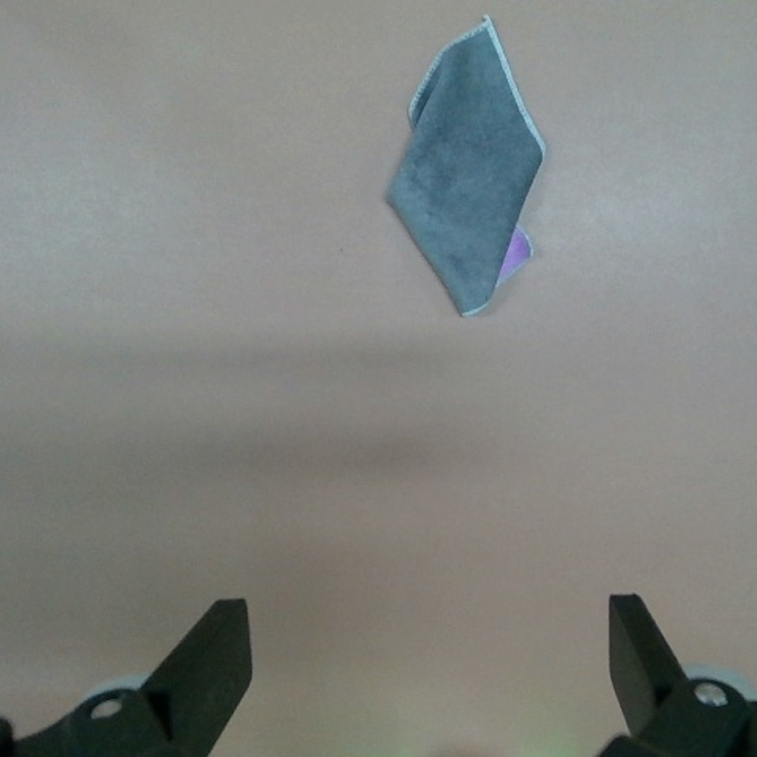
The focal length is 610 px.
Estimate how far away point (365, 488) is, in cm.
63.7
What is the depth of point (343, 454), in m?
0.632
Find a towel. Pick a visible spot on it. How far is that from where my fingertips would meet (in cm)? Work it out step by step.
Where the fingertips would meet: pixel (431, 603), depth ≈ 16.4 cm
Towel: pixel (469, 174), depth ≈ 57.0 cm
Ahead = object depth − fingertip depth = 57.0 − 16.4 = 40.6 cm
Right of the fingertips ≈ 0.8 cm
Down from the fingertips ≈ -25.3 cm
Total distance = √(ahead² + right² + down²) = √(40.6² + 0.8² + (-25.3)²) = 47.8 cm
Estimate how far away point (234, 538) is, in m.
0.652
